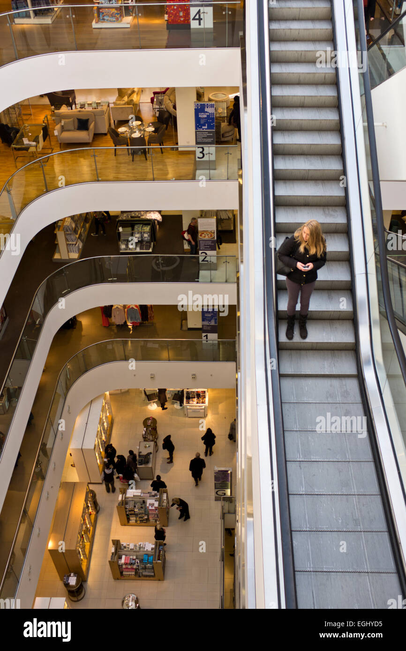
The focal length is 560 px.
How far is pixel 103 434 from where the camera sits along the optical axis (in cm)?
1583

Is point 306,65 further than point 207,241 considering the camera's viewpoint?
No

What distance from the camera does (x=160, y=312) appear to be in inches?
627

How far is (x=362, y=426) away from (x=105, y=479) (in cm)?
1031

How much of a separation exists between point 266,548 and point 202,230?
9.39 metres

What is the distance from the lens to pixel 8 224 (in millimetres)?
10086

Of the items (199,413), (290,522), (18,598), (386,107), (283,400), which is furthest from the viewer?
(199,413)

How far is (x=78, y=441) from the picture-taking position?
14.6 meters

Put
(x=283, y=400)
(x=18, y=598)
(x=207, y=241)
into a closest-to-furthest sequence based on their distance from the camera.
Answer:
(x=283, y=400) < (x=18, y=598) < (x=207, y=241)

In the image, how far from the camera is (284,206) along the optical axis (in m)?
7.13

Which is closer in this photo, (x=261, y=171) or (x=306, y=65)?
(x=261, y=171)

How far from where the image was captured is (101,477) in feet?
50.8

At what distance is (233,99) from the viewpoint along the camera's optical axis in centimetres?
1509

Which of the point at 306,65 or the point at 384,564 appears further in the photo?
the point at 306,65

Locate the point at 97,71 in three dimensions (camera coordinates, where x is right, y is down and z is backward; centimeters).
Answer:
(-211, -508, -1131)

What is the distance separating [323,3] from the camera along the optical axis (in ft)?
27.4

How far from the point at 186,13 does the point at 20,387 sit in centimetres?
795

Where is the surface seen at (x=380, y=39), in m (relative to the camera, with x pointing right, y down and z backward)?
(2.49, -4.01, -7.89)

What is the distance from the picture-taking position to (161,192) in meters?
12.4

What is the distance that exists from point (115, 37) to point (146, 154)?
232 cm

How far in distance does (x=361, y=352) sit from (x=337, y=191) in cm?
220

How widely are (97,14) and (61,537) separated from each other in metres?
11.2

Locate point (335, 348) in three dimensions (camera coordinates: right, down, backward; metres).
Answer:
(1.51, 0.26, -6.45)
